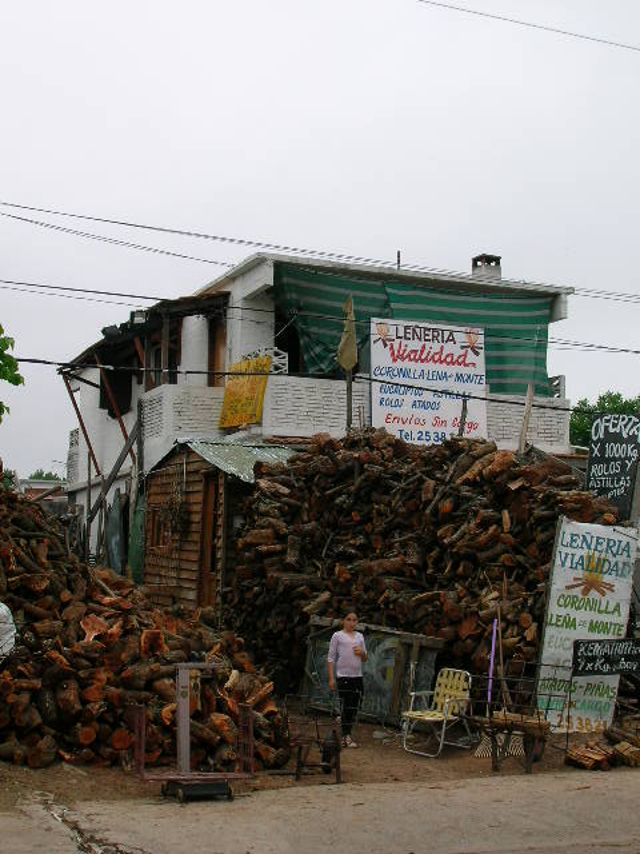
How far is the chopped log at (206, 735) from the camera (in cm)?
981.2
